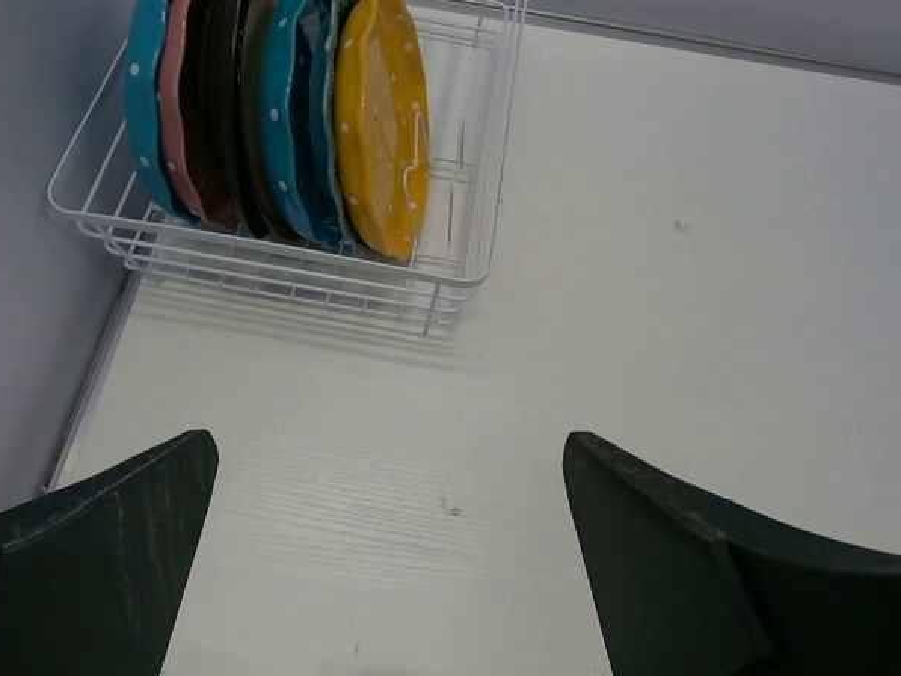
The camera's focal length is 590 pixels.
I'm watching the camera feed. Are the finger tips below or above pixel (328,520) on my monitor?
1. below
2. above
2
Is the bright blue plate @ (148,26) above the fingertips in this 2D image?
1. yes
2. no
1
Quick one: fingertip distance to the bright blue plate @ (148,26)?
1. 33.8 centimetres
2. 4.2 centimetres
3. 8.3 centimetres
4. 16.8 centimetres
1
